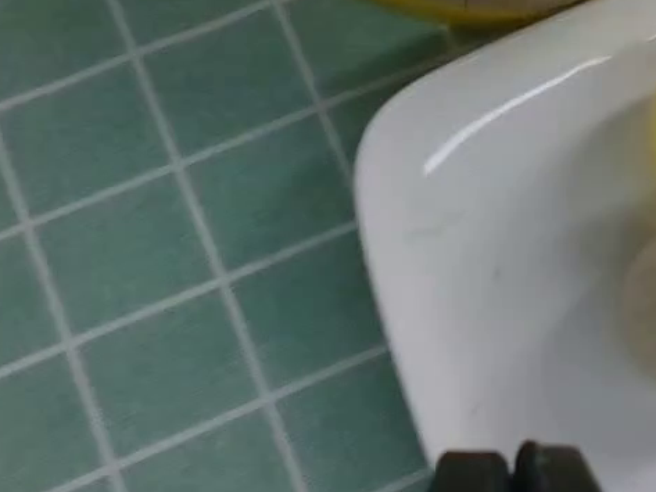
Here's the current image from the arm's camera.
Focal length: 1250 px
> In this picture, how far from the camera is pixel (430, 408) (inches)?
14.8 in
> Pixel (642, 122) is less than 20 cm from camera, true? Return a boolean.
false
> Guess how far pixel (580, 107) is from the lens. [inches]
15.7 in
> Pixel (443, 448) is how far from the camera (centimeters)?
37.6 cm
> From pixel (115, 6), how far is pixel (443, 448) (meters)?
0.181 m
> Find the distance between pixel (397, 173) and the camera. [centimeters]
39.1 cm
